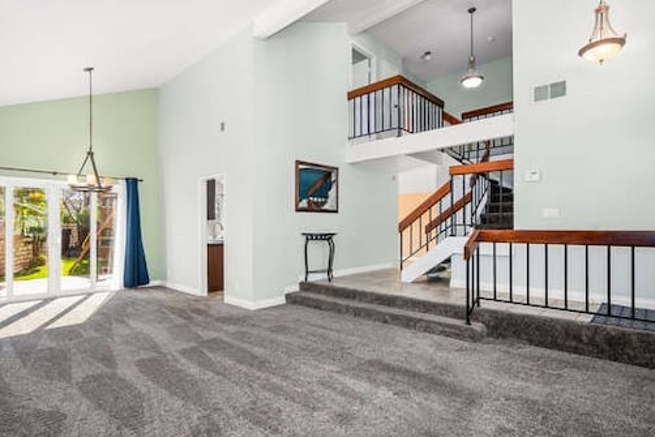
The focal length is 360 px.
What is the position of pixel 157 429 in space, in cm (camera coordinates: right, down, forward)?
(-100, 124, 207)

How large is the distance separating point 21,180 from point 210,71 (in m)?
3.61

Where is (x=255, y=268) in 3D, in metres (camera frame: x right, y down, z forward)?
(-1.05, 0.73, 5.21)

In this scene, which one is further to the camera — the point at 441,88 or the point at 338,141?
the point at 441,88

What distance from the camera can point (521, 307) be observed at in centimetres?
381

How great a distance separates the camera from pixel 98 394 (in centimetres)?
253

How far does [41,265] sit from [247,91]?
4720 mm

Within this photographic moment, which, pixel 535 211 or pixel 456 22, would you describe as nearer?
pixel 535 211

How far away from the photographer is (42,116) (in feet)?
20.2

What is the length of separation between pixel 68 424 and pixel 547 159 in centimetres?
515

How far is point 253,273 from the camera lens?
519 centimetres

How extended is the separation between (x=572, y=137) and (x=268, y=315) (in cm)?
427

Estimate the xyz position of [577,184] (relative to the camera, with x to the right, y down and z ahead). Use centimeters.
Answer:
(284, -38, 419)

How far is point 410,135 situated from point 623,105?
266cm

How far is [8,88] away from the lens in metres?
5.10

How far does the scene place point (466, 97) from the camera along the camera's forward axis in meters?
9.62

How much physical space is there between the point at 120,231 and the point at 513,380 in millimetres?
7003

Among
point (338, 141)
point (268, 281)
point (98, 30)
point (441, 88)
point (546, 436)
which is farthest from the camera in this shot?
point (441, 88)

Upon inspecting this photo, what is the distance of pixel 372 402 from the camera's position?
2.39 meters

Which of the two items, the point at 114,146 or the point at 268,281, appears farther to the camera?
the point at 114,146

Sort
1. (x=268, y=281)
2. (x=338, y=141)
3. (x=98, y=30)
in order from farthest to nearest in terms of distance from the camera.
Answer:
(x=338, y=141) > (x=268, y=281) > (x=98, y=30)

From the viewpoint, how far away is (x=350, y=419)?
218 cm

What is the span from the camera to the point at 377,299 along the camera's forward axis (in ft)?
15.7
